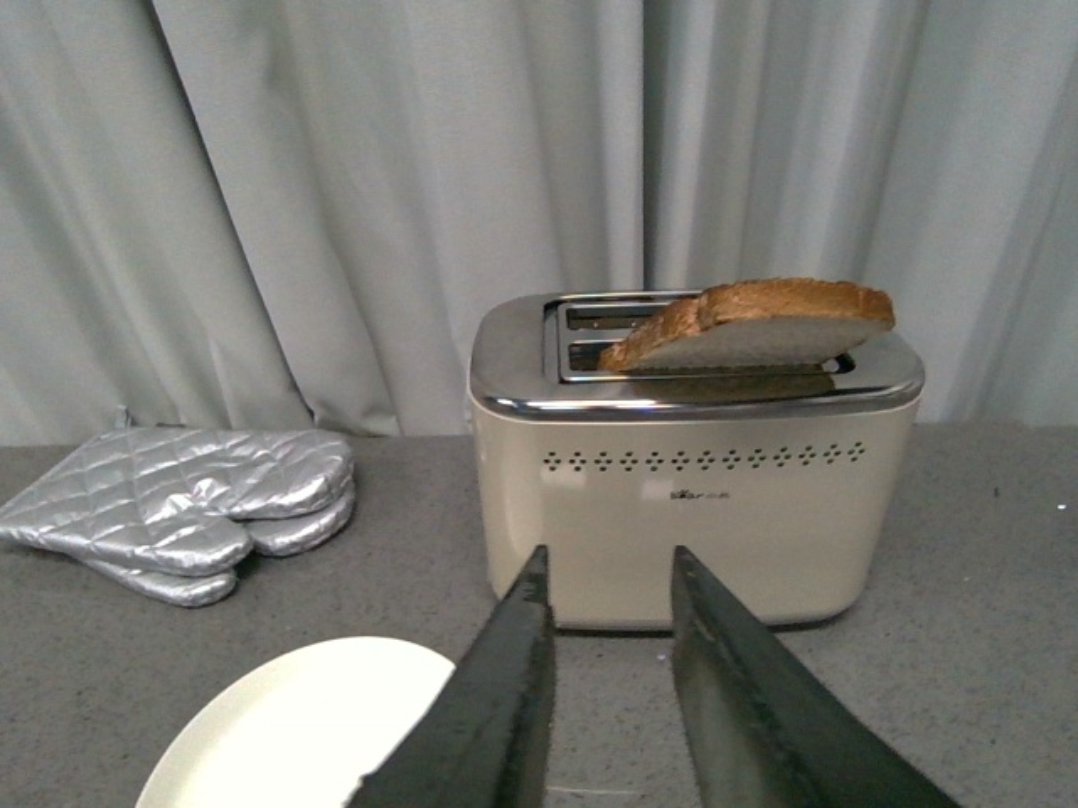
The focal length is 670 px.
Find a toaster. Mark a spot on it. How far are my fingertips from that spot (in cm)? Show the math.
Where the fingertips would meet: pixel (592, 562), depth: about 10.0 cm
Toaster: pixel (762, 470), depth: about 35.5 cm
Ahead = object depth - fingertip depth = 35.5 - 10.0 = 25.5 cm
Right of the fingertips: about 11.0 cm
Down from the fingertips: about 0.9 cm
Total distance = sqrt(ahead^2 + right^2 + down^2) = sqrt(25.5^2 + 11.0^2 + 0.9^2) = 27.8 cm
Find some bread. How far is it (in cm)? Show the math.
Location: (784, 320)
Edge pixels: (639, 327), (893, 318)
Size in the image = sqrt((893 - 639)^2 + (327 - 318)^2) = 254 px
Physical size: about 10.9 cm
Distance = focal length * physical size / size in the image = 670 * 10.9 / 254 = 28.8 cm
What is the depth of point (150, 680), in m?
0.420
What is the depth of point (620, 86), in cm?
48.8
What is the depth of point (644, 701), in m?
0.394
